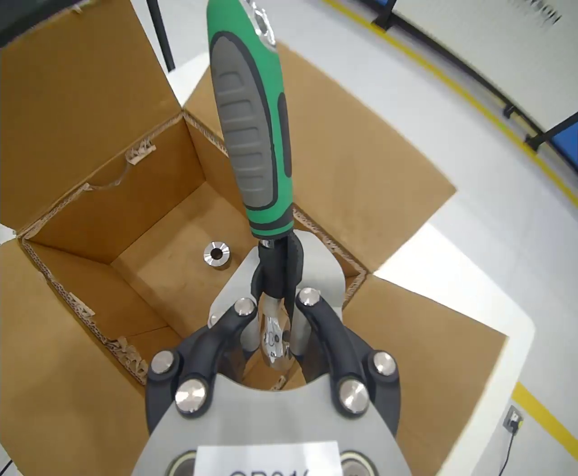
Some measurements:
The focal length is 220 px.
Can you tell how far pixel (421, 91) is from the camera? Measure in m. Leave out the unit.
1.51
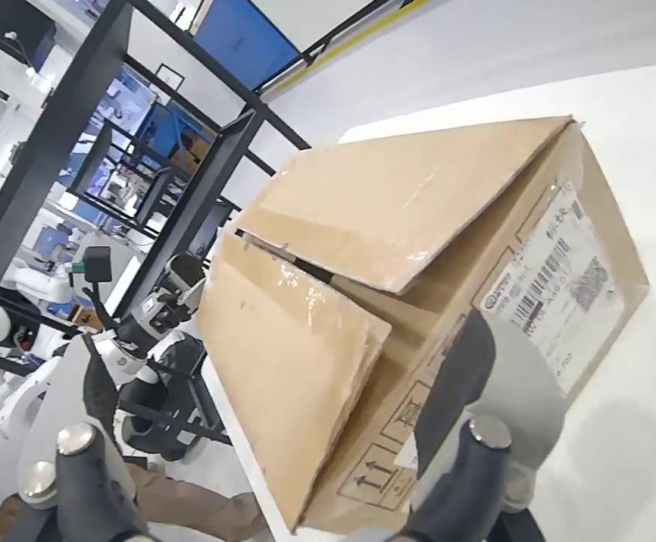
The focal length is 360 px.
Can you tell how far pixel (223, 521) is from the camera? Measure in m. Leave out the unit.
0.91
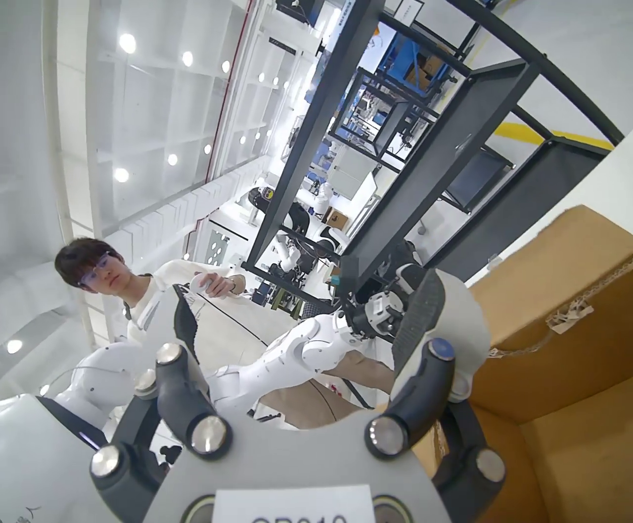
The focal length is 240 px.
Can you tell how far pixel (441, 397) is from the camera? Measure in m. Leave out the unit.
0.06
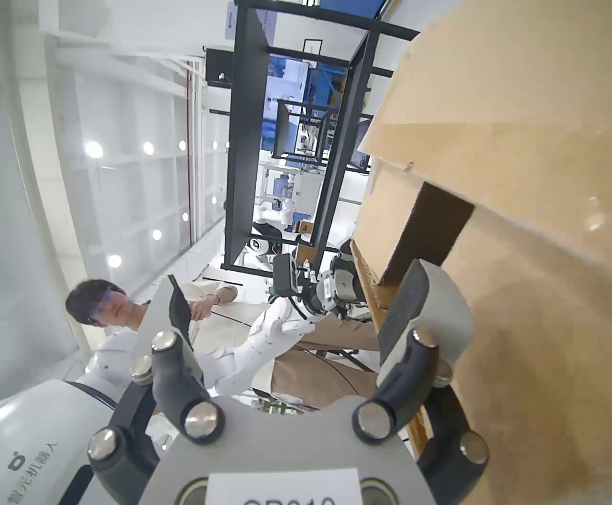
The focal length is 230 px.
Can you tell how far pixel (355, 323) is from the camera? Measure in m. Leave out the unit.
0.91
